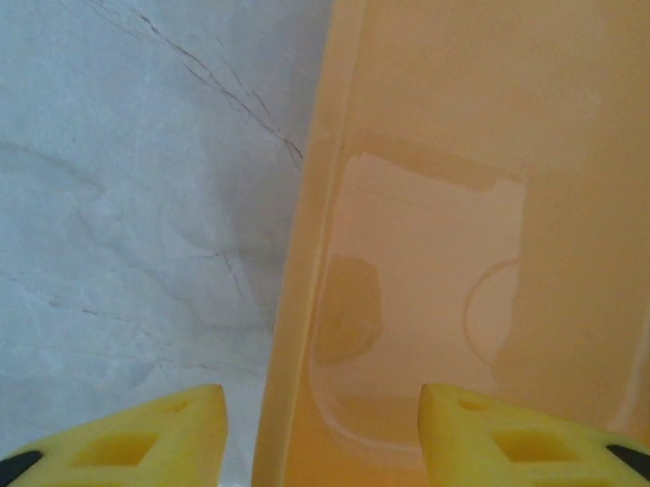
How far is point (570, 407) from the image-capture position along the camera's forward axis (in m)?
0.159

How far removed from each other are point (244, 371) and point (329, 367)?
2.9 centimetres

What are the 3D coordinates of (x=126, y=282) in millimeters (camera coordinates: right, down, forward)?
(-63, 12, 130)

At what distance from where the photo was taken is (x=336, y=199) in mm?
136

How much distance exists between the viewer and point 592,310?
0.512 ft

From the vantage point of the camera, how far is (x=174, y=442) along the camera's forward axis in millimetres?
64

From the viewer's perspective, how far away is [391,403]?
5.79 inches

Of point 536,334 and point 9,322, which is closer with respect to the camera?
point 9,322

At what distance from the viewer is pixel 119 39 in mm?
122

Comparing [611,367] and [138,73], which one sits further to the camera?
[611,367]

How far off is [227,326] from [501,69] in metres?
0.125

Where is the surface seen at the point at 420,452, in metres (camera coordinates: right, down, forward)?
(0.035, 0.076, 0.151)

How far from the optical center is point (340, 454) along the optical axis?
144 mm

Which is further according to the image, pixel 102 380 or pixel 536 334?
pixel 536 334

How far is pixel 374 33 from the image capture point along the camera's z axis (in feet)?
0.437

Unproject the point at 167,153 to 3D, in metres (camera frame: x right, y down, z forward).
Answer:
(-0.049, -0.028, 0.128)

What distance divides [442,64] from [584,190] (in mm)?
69

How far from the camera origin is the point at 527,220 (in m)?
0.148

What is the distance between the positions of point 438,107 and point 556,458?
10.8 cm

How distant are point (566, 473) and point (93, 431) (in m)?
0.073

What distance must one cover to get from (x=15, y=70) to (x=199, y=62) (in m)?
0.052
